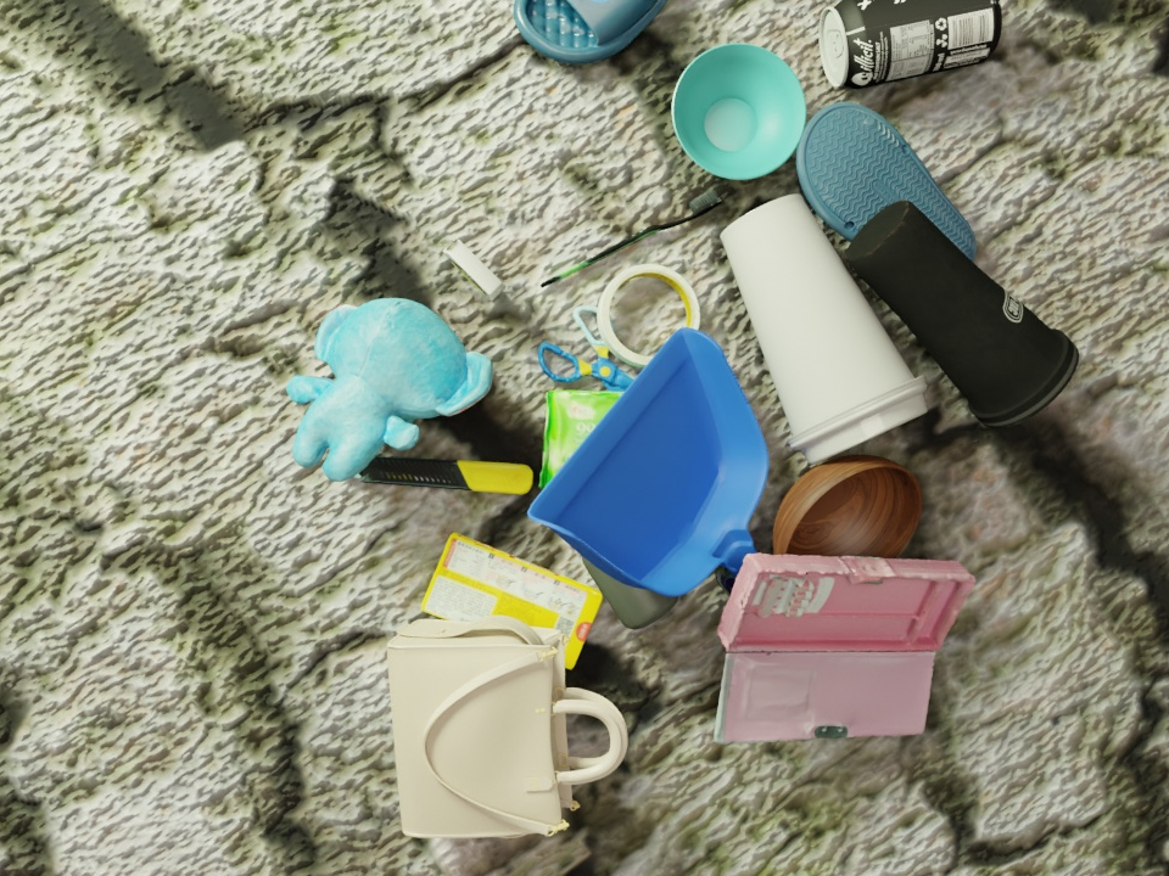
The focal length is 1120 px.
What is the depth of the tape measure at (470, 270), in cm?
100.0
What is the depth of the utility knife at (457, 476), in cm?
102.3
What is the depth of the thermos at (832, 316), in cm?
99.7
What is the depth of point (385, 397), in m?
0.92
